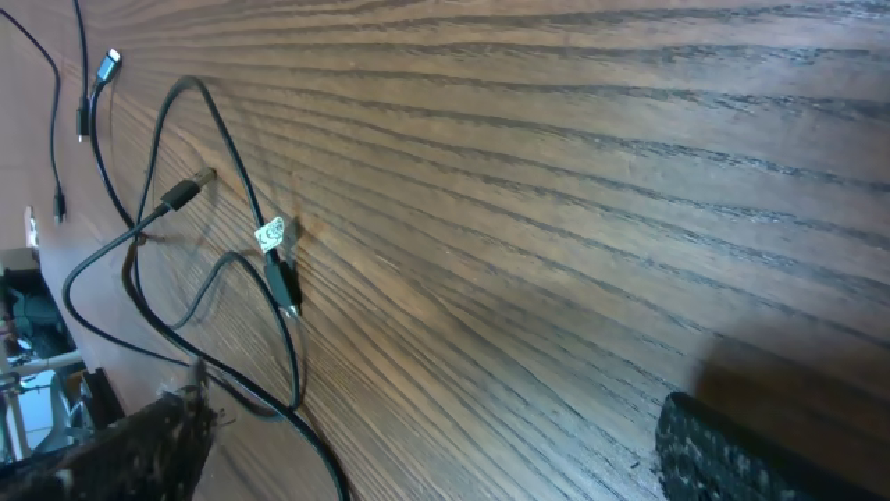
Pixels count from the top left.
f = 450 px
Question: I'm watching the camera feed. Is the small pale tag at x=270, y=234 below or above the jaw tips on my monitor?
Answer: above

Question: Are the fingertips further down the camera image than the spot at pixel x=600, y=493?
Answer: no

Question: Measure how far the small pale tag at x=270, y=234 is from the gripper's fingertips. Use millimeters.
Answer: about 140 millimeters

